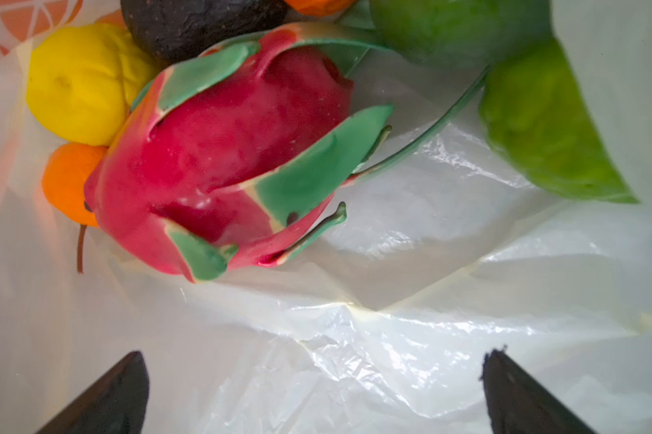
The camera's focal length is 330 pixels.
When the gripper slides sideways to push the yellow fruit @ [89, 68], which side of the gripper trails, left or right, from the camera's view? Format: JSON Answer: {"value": "right"}
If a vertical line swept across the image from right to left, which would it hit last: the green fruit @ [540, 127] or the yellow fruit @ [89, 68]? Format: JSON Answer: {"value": "the yellow fruit"}
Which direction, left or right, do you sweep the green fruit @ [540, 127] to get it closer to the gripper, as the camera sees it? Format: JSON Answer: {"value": "left"}
